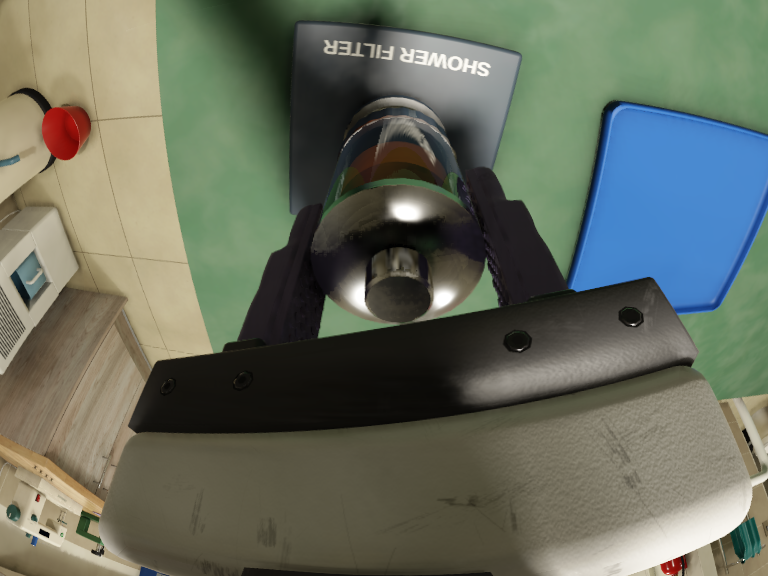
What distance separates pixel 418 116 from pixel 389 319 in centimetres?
9.7

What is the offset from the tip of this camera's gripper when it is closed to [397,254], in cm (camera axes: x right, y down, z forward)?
(-0.2, 2.3, -4.1)

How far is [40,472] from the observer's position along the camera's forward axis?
0.90m

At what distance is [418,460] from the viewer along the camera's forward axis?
0.05 metres

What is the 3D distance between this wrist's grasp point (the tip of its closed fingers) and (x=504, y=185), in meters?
0.13

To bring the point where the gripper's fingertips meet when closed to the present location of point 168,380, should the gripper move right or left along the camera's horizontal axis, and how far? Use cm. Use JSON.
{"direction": "left", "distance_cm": 5.3}

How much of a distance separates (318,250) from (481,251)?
0.05m

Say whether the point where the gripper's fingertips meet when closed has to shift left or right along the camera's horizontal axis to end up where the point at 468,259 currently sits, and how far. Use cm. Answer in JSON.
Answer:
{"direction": "right", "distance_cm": 2.1}

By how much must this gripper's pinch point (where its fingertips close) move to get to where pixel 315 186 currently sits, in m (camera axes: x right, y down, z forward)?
(-0.050, -0.034, 0.090)

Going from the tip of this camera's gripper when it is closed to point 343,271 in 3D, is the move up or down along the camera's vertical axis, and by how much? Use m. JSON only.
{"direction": "down", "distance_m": 0.027}

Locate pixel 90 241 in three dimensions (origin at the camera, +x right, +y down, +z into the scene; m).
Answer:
(-1.265, -0.200, 1.298)

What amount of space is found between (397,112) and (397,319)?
0.324 feet

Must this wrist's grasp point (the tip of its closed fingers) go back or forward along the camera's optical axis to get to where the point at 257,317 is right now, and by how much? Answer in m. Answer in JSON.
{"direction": "back", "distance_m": 0.047}

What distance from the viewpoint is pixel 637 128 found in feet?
0.68

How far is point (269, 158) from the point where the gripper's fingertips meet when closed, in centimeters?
13.6

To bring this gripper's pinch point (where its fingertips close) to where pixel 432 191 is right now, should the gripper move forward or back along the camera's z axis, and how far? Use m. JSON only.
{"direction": "back", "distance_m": 0.045}

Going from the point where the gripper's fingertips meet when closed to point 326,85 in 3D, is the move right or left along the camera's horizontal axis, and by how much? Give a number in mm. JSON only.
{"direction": "left", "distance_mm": 38}

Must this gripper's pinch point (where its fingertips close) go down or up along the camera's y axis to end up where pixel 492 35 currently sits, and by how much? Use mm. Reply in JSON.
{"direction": "up", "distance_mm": 116}

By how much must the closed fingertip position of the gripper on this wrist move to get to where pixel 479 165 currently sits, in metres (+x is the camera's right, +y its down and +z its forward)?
(0.055, -0.045, 0.077)

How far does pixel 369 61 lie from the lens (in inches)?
7.32
